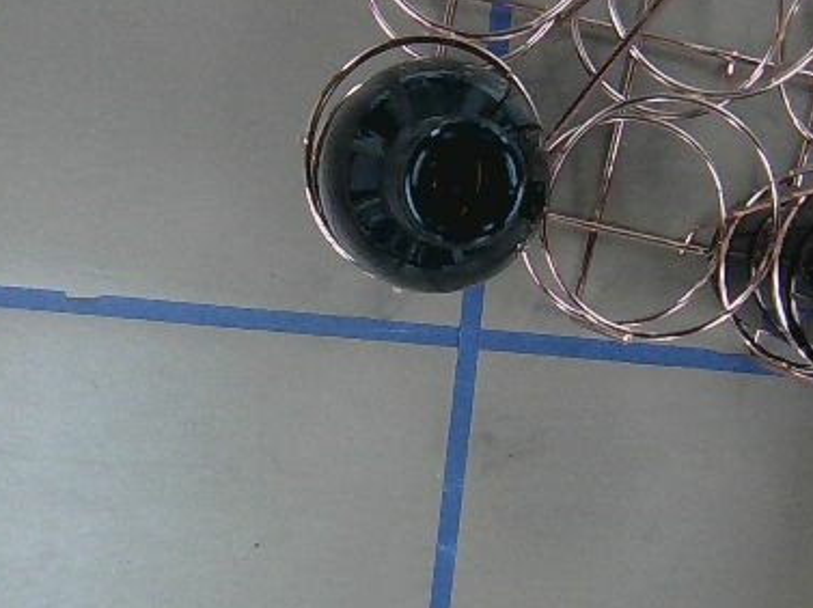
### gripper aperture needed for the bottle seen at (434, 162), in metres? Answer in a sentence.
In reality, the bottle seen at (434, 162) is 0.069 metres wide.

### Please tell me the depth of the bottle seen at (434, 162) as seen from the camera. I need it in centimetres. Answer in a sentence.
The bottle seen at (434, 162) sits 20.6 centimetres from the camera.

